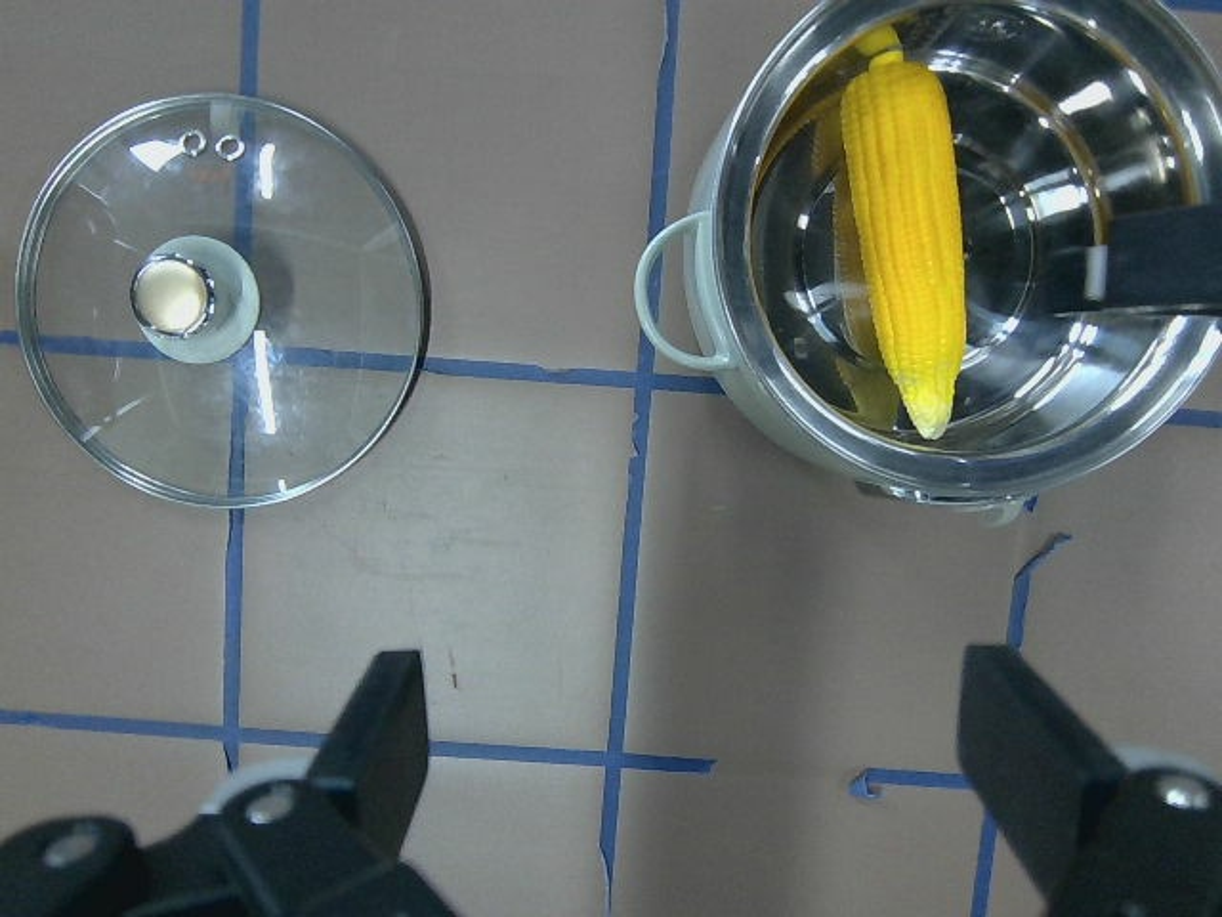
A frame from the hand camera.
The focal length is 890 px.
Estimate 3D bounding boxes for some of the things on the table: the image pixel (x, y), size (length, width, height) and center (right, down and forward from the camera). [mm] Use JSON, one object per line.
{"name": "glass pot lid", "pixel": [222, 302], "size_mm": [231, 231, 67], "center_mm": [-228, -86, 491]}

